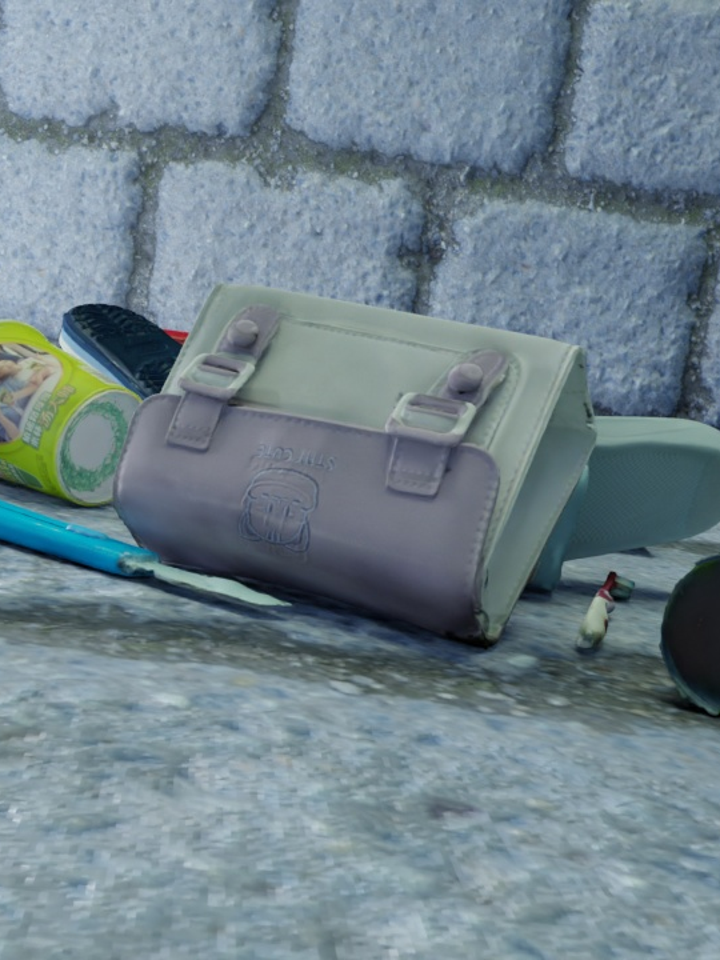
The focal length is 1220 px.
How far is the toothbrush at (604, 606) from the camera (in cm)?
63.8
